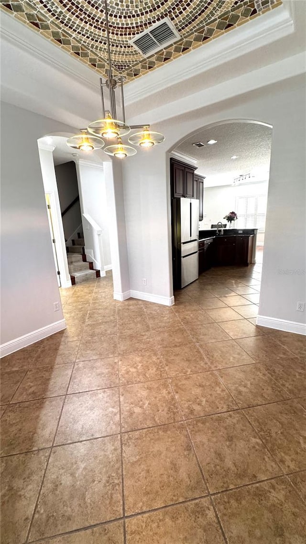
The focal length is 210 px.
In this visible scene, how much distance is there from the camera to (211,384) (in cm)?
186

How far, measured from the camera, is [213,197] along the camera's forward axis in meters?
9.15

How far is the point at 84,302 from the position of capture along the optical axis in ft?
12.9

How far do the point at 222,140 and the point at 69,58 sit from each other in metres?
2.73

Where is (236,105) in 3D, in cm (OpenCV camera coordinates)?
(96, -191, 239)

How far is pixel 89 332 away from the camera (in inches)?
112

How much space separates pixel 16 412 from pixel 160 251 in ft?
8.61

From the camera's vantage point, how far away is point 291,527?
98 cm

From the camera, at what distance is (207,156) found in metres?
4.61

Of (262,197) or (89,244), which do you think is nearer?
(89,244)

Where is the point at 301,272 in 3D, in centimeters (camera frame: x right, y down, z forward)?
(171, 0, 241)

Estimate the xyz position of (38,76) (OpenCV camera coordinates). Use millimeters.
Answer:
(-1102, -1884, 2014)

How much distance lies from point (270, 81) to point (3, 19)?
91.1 inches

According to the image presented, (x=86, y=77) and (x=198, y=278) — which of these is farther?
(x=198, y=278)

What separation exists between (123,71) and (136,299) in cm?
316

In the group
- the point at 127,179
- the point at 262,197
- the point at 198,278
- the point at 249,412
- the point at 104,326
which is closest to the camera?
the point at 249,412

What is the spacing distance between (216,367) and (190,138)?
11.3 ft

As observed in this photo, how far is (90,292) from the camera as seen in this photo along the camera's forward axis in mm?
4492

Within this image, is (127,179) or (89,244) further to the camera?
(89,244)

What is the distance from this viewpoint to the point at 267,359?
214 cm

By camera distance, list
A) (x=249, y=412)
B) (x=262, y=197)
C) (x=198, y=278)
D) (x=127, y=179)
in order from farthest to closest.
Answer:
(x=262, y=197), (x=198, y=278), (x=127, y=179), (x=249, y=412)

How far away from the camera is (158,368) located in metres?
2.10

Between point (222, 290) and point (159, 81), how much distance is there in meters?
3.41
